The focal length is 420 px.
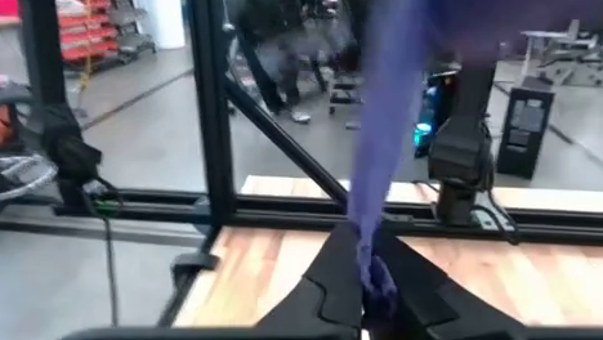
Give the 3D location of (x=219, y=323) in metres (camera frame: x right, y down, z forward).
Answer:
(-0.092, 0.174, 0.473)

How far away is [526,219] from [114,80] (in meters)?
4.45

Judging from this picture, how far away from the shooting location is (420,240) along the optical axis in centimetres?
62.0

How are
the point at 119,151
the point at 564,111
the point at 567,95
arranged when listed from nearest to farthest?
the point at 119,151 < the point at 564,111 < the point at 567,95

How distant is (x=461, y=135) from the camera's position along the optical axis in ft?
1.87

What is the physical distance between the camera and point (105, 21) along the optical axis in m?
4.36

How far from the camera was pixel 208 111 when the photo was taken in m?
0.59

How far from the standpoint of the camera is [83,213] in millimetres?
677

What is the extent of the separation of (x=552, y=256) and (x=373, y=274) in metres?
0.61

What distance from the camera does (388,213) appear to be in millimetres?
658

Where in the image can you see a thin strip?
(383, 141)

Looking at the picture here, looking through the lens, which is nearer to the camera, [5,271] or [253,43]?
[253,43]

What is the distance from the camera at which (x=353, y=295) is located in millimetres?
68

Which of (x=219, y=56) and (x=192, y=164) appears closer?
(x=219, y=56)

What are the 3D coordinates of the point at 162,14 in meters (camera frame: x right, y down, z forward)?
(-1.620, -1.820, 4.985)

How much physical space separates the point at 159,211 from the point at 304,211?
0.23m

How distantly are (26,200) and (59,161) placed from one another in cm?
161.4

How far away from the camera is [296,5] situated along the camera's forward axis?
0.21m
